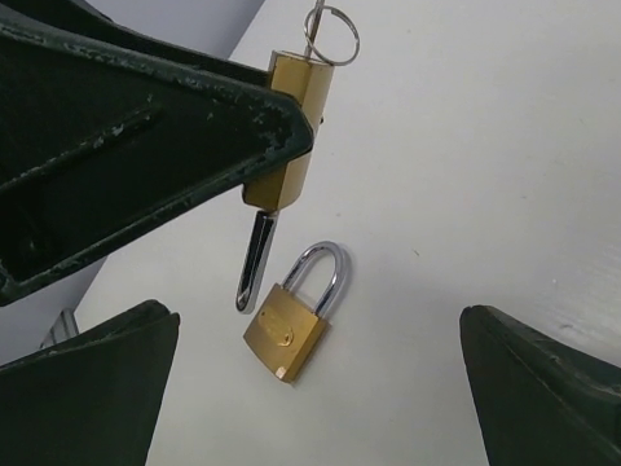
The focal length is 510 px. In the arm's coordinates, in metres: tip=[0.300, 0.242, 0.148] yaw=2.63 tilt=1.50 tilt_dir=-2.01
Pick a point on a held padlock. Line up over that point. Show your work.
Held padlock: at (281, 185)
Where the gripper would land: (524, 417)
Gap right in the image ≈ 0.016 m (as if seen from straight overhead; perspective puts the point's pixel left of the landing spot)
Gap up in the image ≈ 0.019 m
Image right, in the arm's axes = (cos(yaw), sin(yaw)) = (cos(2.63), sin(2.63)) = (-0.872, 0.490)
Image up, in the arm's axes = (-sin(yaw), cos(yaw)) = (-0.490, -0.872)
Move = gap right × image right + gap up × image up = 0.016 × (-0.872, 0.490) + 0.019 × (-0.490, -0.872) = (-0.023, -0.009) m
Goal = tip + move = (0.300, 0.242) + (-0.023, -0.009) = (0.277, 0.233) m
Length of the move = √((-0.023)² + (-0.009)²) = 0.025 m
Already lined up (within 0.02 m)? 0.025 ≥ 0.02, so no
